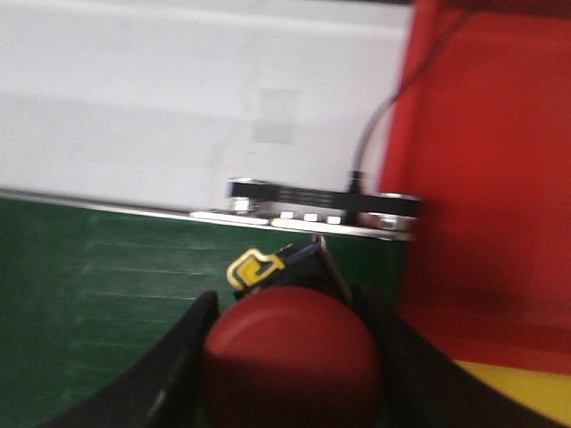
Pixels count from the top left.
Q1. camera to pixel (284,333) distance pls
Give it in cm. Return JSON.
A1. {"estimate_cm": 8.1}

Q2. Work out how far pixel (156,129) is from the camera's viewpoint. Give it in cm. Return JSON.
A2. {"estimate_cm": 32.6}

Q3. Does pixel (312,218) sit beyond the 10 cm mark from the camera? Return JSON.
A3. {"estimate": true}

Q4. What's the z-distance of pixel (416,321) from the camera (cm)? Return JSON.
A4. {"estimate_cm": 28.4}

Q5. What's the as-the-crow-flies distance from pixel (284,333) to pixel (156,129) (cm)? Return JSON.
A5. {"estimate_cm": 27.5}

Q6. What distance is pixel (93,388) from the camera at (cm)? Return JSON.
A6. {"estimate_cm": 25.1}

